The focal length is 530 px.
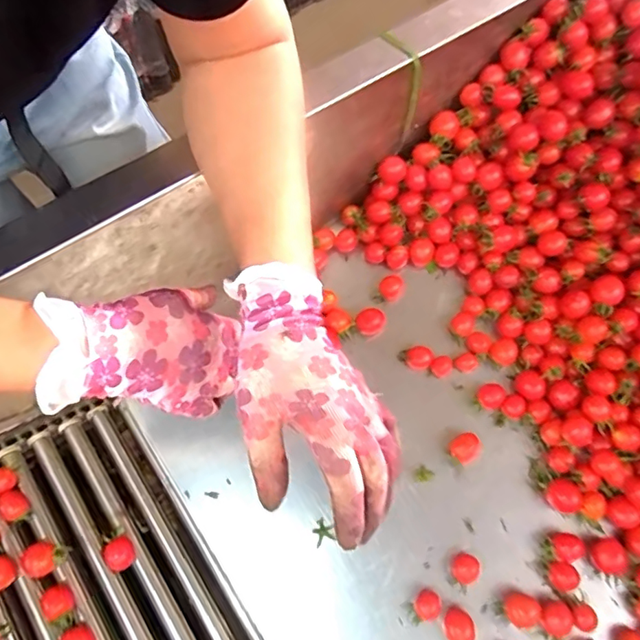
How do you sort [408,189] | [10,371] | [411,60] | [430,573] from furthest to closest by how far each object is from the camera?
[408,189], [430,573], [411,60], [10,371]

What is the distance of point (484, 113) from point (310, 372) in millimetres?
395

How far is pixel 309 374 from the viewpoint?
0.328 m

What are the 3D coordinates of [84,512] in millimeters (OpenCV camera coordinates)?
(-242, 197, 543)

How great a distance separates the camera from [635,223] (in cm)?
52.5

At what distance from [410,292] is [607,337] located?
204mm

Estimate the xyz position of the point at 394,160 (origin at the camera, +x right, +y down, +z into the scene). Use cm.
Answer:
(8.0, -17.1, 56.7)

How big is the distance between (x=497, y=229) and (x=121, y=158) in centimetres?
41.9

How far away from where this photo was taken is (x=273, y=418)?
0.318m

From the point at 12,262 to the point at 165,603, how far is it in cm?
35.9

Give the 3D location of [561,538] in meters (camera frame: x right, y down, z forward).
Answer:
(0.228, 0.206, 0.507)

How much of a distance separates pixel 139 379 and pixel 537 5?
1.675 feet

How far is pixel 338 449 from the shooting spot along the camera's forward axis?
0.316m

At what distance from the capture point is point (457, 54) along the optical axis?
20.42 inches

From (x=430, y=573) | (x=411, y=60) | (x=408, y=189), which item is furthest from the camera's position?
(x=408, y=189)

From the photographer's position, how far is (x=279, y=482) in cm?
31.7

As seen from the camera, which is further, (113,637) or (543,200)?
(543,200)

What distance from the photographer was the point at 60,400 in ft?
1.100

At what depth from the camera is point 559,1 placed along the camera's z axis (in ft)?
1.695

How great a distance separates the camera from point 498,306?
575 millimetres

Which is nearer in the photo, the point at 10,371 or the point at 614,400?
the point at 10,371

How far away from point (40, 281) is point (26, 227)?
4.1 centimetres

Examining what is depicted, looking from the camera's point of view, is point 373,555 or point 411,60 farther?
point 373,555
